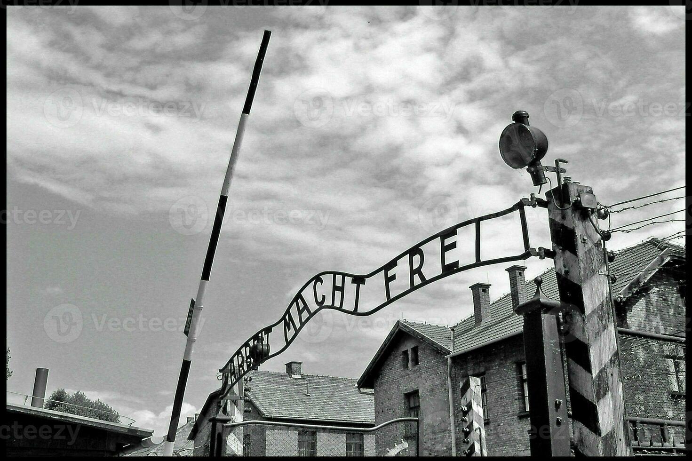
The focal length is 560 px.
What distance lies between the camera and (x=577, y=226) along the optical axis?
3656 mm

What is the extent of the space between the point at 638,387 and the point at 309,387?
71.8 ft

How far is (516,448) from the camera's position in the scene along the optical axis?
54.7 feet

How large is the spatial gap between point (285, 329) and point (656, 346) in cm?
840

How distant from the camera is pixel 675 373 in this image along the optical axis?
4.31m

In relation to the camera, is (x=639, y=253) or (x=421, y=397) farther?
(x=421, y=397)

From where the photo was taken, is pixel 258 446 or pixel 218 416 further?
pixel 258 446

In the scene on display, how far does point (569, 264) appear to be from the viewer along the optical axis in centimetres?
360

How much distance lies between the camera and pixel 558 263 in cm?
369

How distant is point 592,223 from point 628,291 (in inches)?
444

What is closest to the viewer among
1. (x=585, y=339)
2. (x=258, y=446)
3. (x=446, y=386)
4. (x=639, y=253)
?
(x=585, y=339)

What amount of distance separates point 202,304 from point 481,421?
13.2 feet

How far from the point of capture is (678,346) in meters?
3.19

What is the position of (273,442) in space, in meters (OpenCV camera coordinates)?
(-3.34, 9.72, 25.88)

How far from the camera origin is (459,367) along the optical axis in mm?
19688

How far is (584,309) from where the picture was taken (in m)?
3.43

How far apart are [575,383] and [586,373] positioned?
87 mm

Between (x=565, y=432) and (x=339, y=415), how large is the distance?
28.8 metres

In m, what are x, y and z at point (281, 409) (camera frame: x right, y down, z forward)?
(-3.24, 9.00, 28.38)

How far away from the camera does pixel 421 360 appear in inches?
846

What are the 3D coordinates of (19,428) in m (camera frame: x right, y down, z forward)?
(-5.76, 3.50, 9.95)

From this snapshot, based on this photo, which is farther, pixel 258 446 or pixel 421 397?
pixel 258 446

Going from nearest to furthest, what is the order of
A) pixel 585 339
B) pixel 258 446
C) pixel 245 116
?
pixel 585 339
pixel 245 116
pixel 258 446
